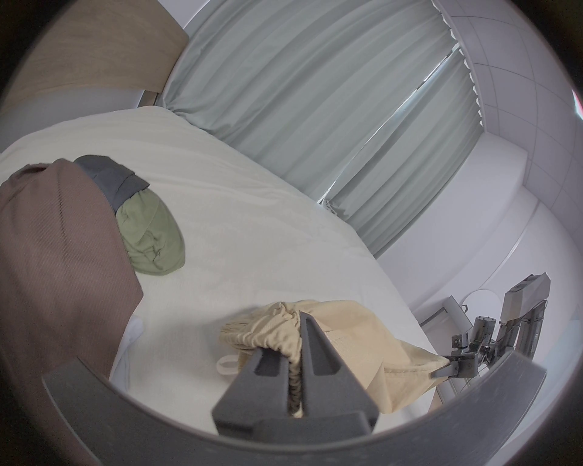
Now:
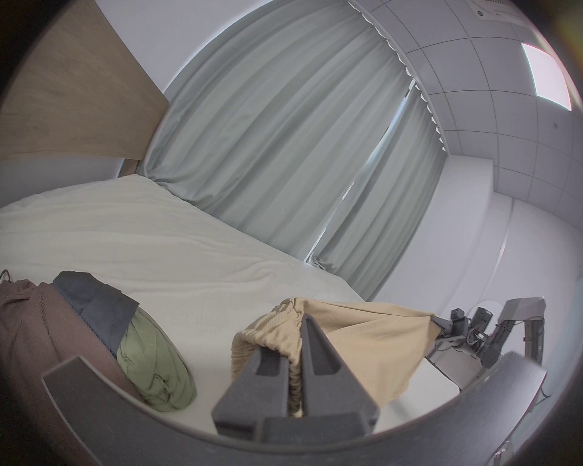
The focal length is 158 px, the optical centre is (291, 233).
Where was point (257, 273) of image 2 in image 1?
[267, 194]
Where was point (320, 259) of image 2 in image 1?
[333, 203]
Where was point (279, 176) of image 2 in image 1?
[300, 110]
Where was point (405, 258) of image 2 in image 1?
[419, 223]
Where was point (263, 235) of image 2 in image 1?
[278, 170]
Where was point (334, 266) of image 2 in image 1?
[346, 213]
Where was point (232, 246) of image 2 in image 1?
[246, 170]
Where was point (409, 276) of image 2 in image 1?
[420, 241]
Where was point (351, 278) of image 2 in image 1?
[362, 228]
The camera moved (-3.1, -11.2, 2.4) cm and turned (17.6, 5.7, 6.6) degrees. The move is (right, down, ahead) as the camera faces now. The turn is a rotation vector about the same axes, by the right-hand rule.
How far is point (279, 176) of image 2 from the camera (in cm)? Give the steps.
Same point in image 1: (300, 110)
Lens distortion: too large to triangulate
Depth ≈ 106.0 cm
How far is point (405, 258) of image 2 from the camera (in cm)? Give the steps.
Same point in image 1: (419, 223)
Lens distortion: too large to triangulate
Depth ≈ 184.5 cm
